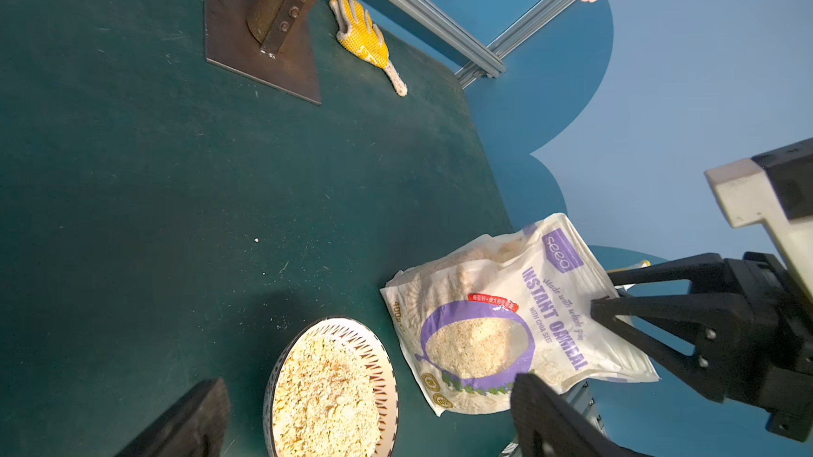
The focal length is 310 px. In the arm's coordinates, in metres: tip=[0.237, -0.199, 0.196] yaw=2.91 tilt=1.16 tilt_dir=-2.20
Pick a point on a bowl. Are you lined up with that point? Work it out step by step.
Bowl: at (343, 329)
Spot straight below the gripper: (193, 394)
Gap right in the picture ≈ 0.092 m
Gap up in the picture ≈ 0.043 m
Picture right, in the arm's axes = (cos(yaw), sin(yaw)) = (cos(2.91), sin(2.91)) = (-0.973, 0.230)
Picture up, in the arm's axes = (-sin(yaw), cos(yaw)) = (-0.230, -0.973)
Move = gap right × picture right + gap up × picture up = 0.092 × (-0.973, 0.230) + 0.043 × (-0.230, -0.973) = (-0.099, -0.021) m
New position = tip + move = (0.237, -0.199) + (-0.099, -0.021) = (0.138, -0.220) m
Length of the move = √((-0.099)² + (-0.021)²) = 0.101 m
Lined up (within 0.02 m)? 0.101 ≥ 0.02, so no
